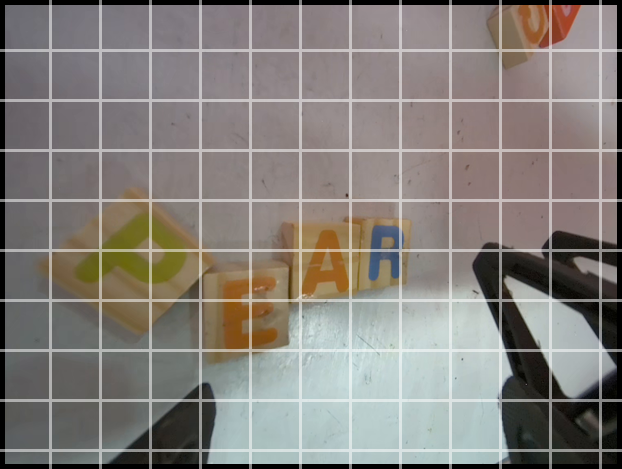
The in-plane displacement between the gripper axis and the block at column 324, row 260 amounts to 0.9 cm to the left and 3.3 cm up.
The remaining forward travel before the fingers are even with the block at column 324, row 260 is 3.3 cm.
